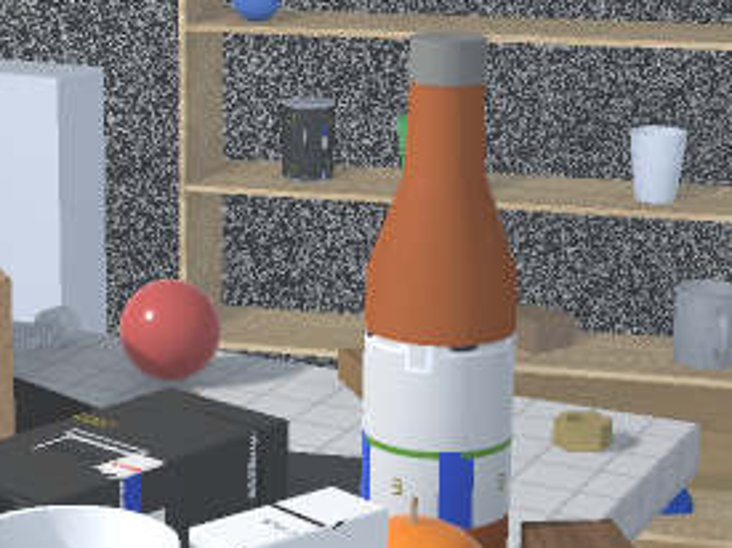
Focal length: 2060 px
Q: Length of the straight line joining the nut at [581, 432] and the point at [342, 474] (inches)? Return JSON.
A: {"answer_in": 5.4}
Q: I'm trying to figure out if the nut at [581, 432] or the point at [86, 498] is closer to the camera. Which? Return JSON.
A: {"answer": "point at [86, 498]"}
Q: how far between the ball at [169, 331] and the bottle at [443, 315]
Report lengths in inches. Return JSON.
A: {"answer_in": 13.5}
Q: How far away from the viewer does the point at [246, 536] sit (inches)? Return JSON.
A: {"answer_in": 26.8}
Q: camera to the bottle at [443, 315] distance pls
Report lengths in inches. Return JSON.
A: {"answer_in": 31.4}
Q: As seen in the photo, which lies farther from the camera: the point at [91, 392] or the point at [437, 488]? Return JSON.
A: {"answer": "point at [91, 392]"}
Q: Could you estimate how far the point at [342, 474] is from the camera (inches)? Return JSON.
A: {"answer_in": 38.3}
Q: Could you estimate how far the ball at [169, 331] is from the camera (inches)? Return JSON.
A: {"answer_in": 43.7}
